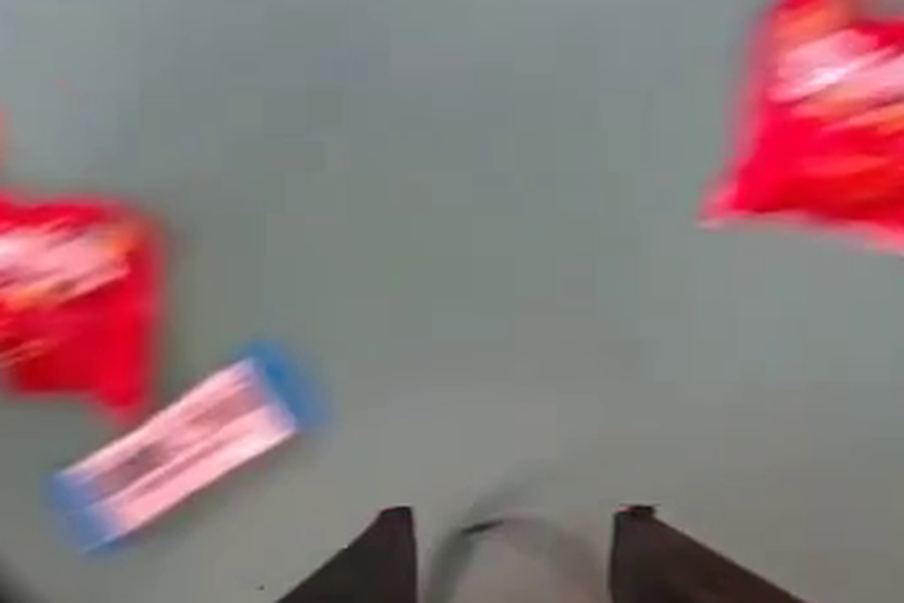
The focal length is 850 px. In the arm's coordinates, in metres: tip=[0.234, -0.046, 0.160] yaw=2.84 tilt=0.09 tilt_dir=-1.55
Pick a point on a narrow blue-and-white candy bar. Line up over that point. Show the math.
Narrow blue-and-white candy bar: pixel (249, 408)
Where the gripper would land: (487, 322)
Offset right in the picture ≈ -0.081 m
Offset up in the picture ≈ -0.029 m
Picture right, in the arm's axes = (cos(yaw), sin(yaw)) = (cos(2.84), sin(2.84)) = (-0.955, 0.297)
Picture up, in the arm's axes = (-sin(yaw), cos(yaw)) = (-0.297, -0.955)
Move = offset right × picture right + offset up × picture up = -0.081 × (-0.955, 0.297) + (-0.029) × (-0.297, -0.955) = (0.086, 0.004) m
Goal = tip + move = (0.234, -0.046) + (0.086, 0.004) = (0.320, -0.042) m
Length of the move = √(0.086² + 0.004²) = 0.086 m
Lined up to begin with (within 0.02 m)? 0.086 ≥ 0.02, so no
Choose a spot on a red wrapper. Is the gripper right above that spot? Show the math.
Red wrapper: pixel (892, 100)
Where the gripper would land: (487, 322)
Offset right in the picture ≈ 0.120 m
Offset up in the picture ≈ 0.069 m
Picture right, in the arm's axes = (cos(yaw), sin(yaw)) = (cos(2.84), sin(2.84)) = (-0.955, 0.297)
Picture up, in the arm's axes = (-sin(yaw), cos(yaw)) = (-0.297, -0.955)
Move = offset right × picture right + offset up × picture up = 0.120 × (-0.955, 0.297) + 0.069 × (-0.297, -0.955) = (-0.135, -0.030) m
Goal = tip + move = (0.234, -0.046) + (-0.135, -0.030) = (0.099, -0.076) m
Length of the move = √((-0.135)² + (-0.030)²) = 0.138 m
Lined up (within 0.02 m)? 0.138 ≥ 0.02, so no
